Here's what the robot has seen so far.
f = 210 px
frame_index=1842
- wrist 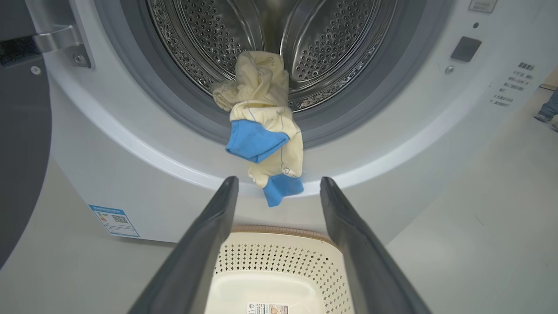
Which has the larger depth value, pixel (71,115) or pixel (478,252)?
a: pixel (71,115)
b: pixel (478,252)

b

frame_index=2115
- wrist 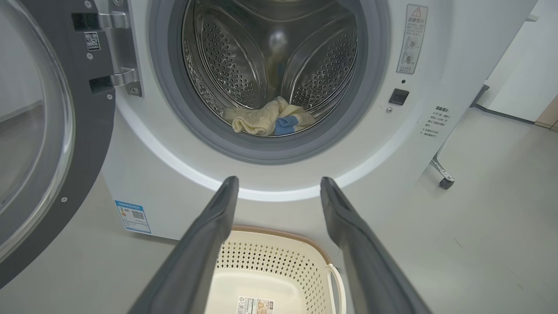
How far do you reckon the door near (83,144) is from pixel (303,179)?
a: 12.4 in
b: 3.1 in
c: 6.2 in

a

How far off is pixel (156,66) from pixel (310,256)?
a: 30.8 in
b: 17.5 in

b

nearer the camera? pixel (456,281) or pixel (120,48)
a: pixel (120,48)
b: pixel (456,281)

a

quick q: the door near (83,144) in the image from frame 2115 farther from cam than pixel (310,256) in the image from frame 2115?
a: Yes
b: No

b

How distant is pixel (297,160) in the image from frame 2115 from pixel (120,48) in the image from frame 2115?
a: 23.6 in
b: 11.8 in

b

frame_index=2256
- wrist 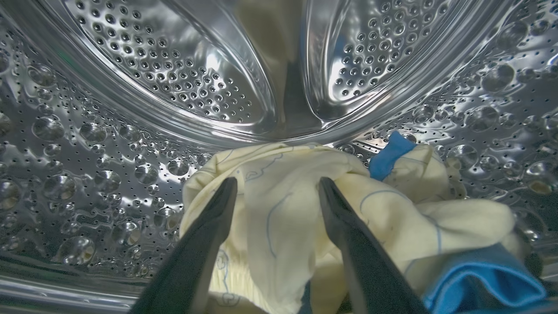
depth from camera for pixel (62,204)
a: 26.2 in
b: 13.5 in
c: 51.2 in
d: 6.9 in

d

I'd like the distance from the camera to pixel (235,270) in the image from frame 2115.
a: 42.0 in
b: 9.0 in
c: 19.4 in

c

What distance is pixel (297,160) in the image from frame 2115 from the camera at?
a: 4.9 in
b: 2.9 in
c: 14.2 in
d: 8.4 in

c

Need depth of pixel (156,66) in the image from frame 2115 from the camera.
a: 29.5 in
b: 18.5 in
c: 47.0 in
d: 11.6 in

d

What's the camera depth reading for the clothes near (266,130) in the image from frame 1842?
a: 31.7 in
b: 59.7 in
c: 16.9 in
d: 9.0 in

d

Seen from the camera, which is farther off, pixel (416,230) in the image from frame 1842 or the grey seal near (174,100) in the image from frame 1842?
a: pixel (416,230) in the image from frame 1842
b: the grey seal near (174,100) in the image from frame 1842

a

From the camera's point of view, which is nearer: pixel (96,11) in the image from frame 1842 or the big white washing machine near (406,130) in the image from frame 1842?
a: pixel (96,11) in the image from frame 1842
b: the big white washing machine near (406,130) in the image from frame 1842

a

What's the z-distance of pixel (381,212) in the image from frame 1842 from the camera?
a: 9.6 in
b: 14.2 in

b

